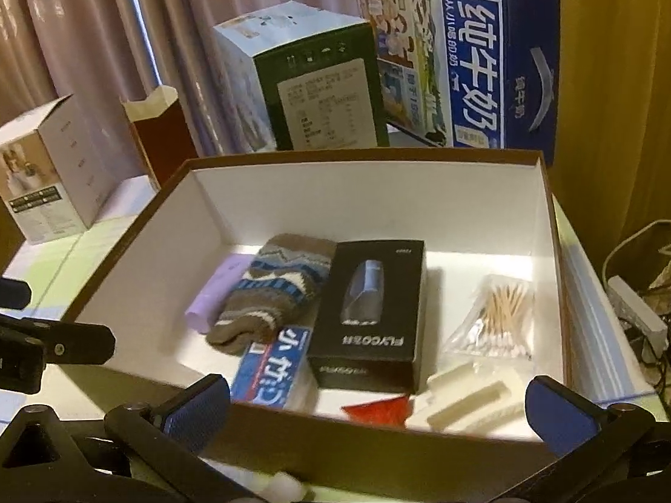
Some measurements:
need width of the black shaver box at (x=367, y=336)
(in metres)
0.080 m
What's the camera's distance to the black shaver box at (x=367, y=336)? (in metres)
0.325 m
